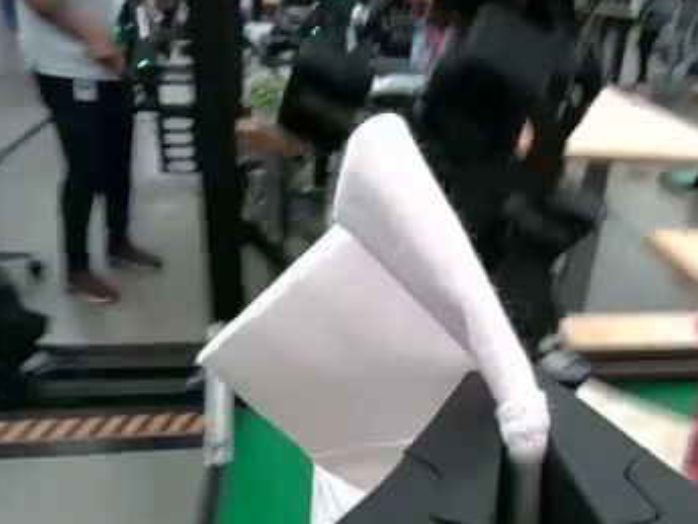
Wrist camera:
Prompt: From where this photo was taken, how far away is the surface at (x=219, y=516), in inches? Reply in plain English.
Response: The distance from the camera to the surface at (x=219, y=516) is 26.1 inches.

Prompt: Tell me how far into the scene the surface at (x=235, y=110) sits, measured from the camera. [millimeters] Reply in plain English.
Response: From the lens, the surface at (x=235, y=110) is about 691 millimeters away.

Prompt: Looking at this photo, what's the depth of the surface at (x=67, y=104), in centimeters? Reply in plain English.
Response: From the viewpoint of this photo, the surface at (x=67, y=104) is 245.8 centimeters away.

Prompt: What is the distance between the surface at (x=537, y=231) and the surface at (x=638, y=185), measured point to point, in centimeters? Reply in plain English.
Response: The surface at (x=537, y=231) and the surface at (x=638, y=185) are 486.3 centimeters apart.

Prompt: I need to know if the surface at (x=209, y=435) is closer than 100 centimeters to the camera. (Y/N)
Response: Y.

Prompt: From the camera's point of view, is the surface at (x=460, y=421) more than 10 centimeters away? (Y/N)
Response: N.

